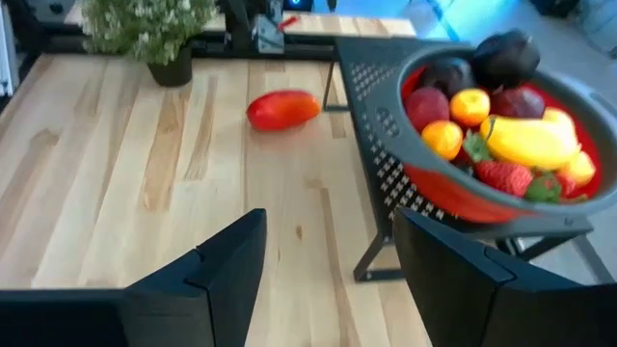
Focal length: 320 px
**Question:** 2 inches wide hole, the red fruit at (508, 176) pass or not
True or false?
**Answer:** true

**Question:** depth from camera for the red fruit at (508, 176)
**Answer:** about 22.0 centimetres

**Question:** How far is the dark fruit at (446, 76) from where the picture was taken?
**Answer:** about 28.3 centimetres

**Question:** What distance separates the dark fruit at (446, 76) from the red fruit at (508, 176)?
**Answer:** about 11.1 centimetres

